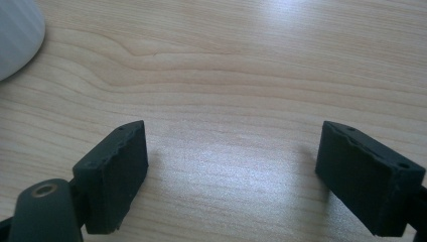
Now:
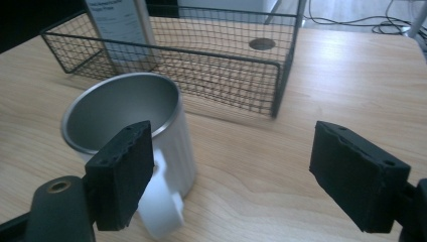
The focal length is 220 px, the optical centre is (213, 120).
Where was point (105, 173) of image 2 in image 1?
on the gripper
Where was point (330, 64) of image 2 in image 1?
out of view
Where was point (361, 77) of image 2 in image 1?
out of view
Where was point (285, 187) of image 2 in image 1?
[185, 45]
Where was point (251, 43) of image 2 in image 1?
out of view
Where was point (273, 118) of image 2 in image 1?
out of view
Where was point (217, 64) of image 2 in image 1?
out of view
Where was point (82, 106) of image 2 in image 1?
out of view
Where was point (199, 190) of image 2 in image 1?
[51, 60]
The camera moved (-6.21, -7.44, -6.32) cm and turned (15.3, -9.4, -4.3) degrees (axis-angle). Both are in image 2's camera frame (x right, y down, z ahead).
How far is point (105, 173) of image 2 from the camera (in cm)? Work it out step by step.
Match in image 1: it moves with the camera, so can't triangulate
Depth ≈ 6.2 cm
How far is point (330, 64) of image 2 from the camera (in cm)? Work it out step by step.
Match in image 1: out of view, so can't triangulate
Depth ≈ 34.8 cm
